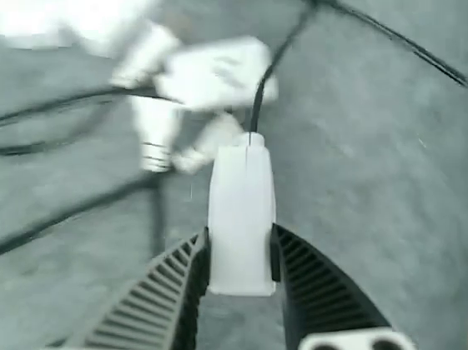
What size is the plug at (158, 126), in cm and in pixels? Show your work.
True span ≈ 3.8 cm
Opposite edges: (154, 98), (166, 169)
Apparent span = √((166 − 154)² + (169 − 98)²) = 72 px
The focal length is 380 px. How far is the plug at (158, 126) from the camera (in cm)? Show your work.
Depth = focal length × true span ÷ apparent span = 380 × 3.8 ÷ 72 = 20.1 cm
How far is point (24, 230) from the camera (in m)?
0.197
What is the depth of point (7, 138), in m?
0.202
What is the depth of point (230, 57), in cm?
20.0
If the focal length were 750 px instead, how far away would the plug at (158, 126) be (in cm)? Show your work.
Depth = focal length × true span ÷ apparent span = 750 × 3.8 ÷ 72 = 39.6 cm
